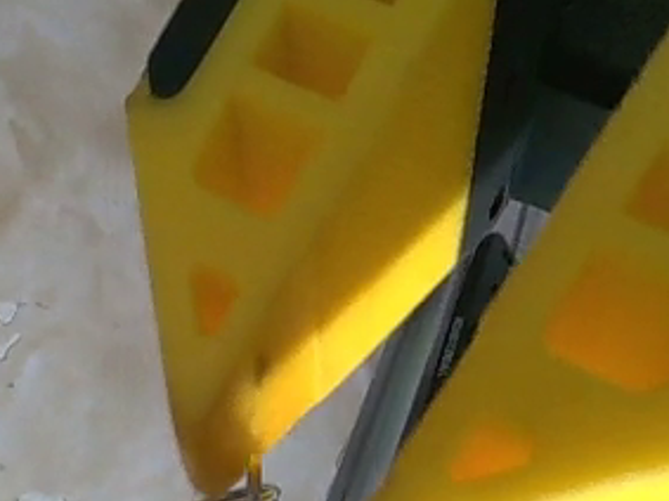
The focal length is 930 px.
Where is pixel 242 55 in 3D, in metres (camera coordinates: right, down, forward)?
(-0.009, -0.019, 0.093)

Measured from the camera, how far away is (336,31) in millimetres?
93

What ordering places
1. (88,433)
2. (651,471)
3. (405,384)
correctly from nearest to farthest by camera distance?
(651,471)
(88,433)
(405,384)

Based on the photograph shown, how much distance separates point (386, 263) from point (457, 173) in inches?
0.69

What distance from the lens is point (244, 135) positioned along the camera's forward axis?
9.3cm

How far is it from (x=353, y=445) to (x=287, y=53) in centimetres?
29.7

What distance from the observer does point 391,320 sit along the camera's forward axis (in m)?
0.116

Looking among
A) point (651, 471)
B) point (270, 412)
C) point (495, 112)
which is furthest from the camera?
point (495, 112)

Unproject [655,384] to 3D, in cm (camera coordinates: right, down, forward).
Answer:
(2.5, 1.1, 7.5)

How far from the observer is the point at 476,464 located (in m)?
0.074

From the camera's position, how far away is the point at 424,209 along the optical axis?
0.110 meters

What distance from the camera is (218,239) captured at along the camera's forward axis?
0.086m

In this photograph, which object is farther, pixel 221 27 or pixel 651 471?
pixel 221 27

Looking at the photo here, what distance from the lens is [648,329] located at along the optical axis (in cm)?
7.8

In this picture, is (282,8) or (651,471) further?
(282,8)

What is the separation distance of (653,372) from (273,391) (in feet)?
0.113

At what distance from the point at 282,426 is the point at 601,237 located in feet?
0.122

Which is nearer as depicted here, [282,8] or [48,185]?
[282,8]

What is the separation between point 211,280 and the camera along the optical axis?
84mm

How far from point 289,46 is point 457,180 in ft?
0.101

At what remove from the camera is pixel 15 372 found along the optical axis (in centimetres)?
25.2

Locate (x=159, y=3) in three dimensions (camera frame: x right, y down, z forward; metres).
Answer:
(-0.066, -0.092, 0.353)

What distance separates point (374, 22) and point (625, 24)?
0.149ft
